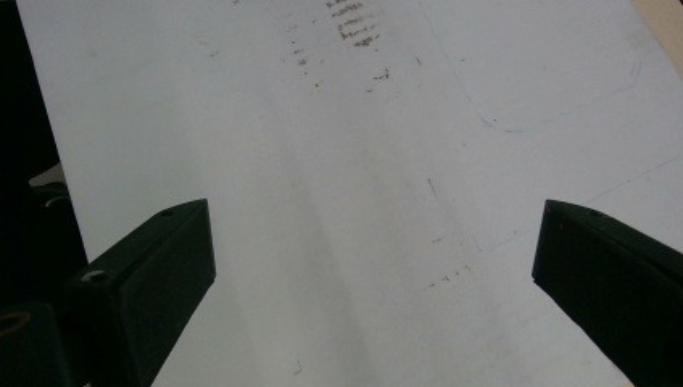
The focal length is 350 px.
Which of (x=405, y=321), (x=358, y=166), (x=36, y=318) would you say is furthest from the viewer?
(x=358, y=166)

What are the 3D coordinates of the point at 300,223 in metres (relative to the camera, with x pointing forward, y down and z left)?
(0.245, 0.021, 0.028)

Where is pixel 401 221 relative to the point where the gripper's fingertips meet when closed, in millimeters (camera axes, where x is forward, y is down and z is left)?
(141, 14, -35)

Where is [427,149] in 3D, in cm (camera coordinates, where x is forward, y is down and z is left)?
(26.9, -3.4, -6.6)

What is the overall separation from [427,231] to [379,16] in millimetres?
183

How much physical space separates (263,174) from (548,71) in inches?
10.02

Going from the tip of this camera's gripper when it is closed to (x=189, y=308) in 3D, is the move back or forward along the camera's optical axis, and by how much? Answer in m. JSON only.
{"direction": "back", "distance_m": 0.031}

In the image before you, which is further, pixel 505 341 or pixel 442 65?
pixel 442 65

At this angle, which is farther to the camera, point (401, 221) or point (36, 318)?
point (401, 221)

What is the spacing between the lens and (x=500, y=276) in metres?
0.25

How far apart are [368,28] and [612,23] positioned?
22.9cm

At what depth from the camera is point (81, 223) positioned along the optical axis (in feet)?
0.76

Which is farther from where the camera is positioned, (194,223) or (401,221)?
(401,221)

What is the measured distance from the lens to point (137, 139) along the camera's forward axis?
24.7 centimetres

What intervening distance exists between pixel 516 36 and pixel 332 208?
0.732 feet

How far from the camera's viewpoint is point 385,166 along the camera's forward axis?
26.2 cm

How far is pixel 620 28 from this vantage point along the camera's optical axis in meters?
0.32

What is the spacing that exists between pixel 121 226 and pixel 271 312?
11.5 cm

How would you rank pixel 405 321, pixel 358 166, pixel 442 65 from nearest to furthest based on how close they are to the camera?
1. pixel 405 321
2. pixel 358 166
3. pixel 442 65

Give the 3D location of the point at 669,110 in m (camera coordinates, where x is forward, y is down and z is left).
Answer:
(0.301, -0.071, -0.284)

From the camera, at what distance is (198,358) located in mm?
219

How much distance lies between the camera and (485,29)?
30.1 centimetres

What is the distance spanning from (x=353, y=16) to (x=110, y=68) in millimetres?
192

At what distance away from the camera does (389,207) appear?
0.836ft

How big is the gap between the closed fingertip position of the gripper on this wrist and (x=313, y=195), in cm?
14.1

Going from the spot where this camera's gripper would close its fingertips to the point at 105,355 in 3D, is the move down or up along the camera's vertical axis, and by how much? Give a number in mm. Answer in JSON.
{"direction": "down", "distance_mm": 22}

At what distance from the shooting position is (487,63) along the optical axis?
29.3cm
